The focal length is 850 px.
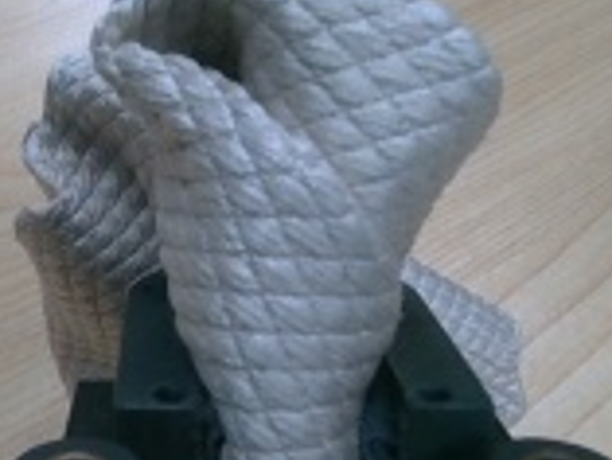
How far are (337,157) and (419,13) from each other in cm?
1.7

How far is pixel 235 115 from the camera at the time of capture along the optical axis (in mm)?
85

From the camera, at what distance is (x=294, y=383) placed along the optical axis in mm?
82

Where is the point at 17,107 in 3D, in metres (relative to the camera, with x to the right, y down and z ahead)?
(-0.076, -0.032, 0.217)

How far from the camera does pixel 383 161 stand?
0.085 meters

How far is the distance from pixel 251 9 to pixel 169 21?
0.46 inches

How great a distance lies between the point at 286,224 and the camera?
82mm

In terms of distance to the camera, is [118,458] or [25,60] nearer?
[118,458]

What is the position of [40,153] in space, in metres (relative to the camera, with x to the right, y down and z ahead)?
(-0.036, -0.010, 0.111)

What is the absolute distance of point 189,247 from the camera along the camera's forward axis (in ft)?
0.277

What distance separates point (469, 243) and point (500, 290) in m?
0.015

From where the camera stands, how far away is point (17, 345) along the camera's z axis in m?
0.173

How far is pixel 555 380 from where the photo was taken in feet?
0.636

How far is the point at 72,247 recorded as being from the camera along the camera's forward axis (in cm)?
11.0

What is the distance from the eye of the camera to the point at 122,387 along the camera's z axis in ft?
0.254

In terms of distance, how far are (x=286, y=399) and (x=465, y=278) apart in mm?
132

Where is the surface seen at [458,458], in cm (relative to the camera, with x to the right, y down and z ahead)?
(1.3, 2.1, 7.8)

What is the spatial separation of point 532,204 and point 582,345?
0.042 m

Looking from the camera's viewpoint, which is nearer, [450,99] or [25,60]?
[450,99]

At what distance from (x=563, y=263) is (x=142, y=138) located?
5.76 inches

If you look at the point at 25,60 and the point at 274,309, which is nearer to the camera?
the point at 274,309
